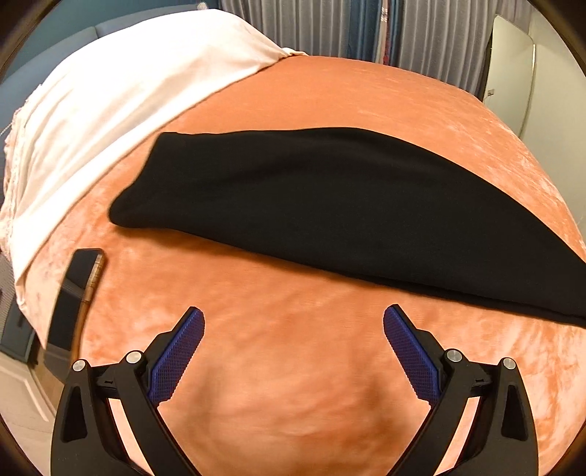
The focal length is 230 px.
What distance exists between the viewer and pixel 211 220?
20.3cm

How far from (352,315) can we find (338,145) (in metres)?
0.190

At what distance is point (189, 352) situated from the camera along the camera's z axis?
0.279ft

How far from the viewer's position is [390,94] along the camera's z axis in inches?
20.28

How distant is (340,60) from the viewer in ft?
3.108

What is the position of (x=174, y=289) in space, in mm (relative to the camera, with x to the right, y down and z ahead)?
(-101, 37, 169)

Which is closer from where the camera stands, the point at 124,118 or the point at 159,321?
the point at 159,321

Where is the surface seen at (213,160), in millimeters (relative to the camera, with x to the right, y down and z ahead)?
(-102, -106, 255)

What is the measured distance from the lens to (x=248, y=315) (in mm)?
156

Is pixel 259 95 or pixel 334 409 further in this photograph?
pixel 259 95

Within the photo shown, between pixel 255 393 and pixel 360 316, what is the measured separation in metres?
0.092

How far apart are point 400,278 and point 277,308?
0.099 metres

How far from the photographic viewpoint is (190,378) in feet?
0.408

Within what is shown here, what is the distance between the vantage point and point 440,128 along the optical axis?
0.376 metres

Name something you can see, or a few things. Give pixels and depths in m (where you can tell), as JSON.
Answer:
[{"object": "dark phone", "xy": [73, 293]}, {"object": "orange bed cover", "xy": [293, 385], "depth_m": 0.125}, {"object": "white sheet", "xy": [92, 121]}, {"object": "black pants", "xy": [322, 205], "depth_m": 0.210}]

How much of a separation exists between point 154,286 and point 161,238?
5.8 centimetres

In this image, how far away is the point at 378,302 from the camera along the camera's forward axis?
0.535ft

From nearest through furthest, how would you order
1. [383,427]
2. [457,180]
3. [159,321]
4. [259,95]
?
[383,427] → [159,321] → [457,180] → [259,95]
